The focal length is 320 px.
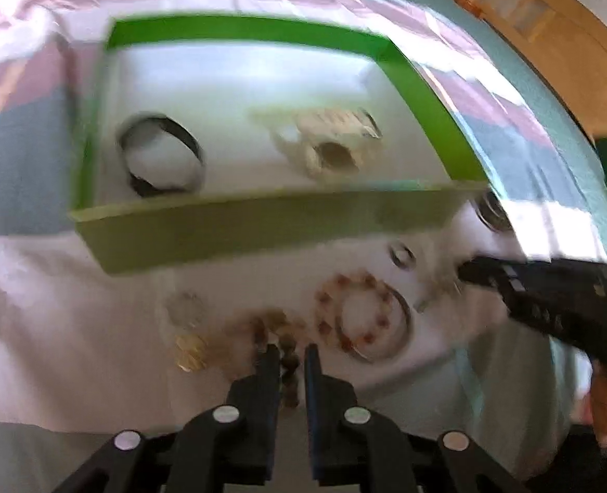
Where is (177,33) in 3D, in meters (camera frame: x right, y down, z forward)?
(-0.108, -0.192, 0.221)

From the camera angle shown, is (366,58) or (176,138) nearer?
(176,138)

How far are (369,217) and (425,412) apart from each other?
0.14 meters

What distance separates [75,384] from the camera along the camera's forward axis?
0.14 metres

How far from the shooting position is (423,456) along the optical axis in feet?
0.21

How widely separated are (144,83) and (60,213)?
15.3cm

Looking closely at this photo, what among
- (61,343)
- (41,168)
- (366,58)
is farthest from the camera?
(366,58)

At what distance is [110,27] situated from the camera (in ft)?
0.57

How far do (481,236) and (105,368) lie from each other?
0.34 meters

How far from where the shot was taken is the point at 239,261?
20.5 cm

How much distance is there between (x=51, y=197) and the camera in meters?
0.18

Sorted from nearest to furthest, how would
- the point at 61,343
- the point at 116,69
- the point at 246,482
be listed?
the point at 246,482 < the point at 61,343 < the point at 116,69

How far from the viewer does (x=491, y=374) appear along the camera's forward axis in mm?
228

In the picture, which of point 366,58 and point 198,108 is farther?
point 366,58

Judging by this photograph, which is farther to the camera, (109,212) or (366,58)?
(366,58)

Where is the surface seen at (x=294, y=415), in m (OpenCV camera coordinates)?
(-0.005, 0.101, 0.172)

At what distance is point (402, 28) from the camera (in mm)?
516

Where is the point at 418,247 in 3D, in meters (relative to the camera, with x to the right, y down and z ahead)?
(0.098, -0.001, 0.260)

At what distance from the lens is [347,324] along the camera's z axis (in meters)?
0.21

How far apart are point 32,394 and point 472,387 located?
31.7cm

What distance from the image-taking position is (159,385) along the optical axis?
15.6 centimetres

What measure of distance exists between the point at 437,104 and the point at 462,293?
0.17 m

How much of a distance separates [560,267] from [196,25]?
346 millimetres
